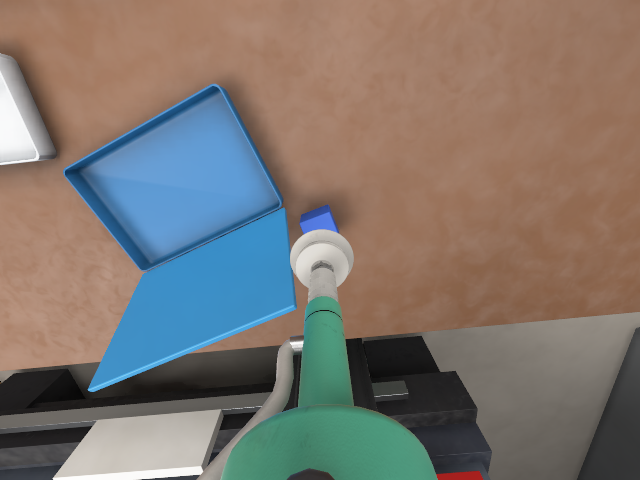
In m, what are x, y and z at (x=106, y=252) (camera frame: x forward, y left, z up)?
(0.456, 0.361, -0.021)

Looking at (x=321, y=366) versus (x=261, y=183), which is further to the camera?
(x=261, y=183)

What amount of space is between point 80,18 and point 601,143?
73.4 cm

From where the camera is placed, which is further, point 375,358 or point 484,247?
point 375,358

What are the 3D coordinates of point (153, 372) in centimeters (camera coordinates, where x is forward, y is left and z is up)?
(157.9, 97.4, -77.5)

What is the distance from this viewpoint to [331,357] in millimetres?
94

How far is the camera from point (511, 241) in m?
0.456

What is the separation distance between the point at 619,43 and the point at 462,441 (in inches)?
44.61

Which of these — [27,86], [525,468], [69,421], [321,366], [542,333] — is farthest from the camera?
[525,468]

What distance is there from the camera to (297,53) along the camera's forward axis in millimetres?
356

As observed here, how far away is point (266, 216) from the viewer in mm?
401

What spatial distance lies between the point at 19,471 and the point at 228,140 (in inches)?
63.98

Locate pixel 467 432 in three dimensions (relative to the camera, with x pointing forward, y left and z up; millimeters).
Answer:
(969, -529, -691)

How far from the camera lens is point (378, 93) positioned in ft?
1.226

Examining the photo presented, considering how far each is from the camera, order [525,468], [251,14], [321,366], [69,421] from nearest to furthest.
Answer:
1. [321,366]
2. [251,14]
3. [69,421]
4. [525,468]

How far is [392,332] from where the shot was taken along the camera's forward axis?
1.715ft

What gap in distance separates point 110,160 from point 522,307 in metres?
0.738

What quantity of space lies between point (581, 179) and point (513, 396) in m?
1.834

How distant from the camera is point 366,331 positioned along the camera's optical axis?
1.710 feet

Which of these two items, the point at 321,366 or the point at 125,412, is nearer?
the point at 321,366

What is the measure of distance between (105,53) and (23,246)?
1.137 ft

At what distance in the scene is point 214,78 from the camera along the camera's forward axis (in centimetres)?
36.5

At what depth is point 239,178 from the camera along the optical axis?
1.348 ft
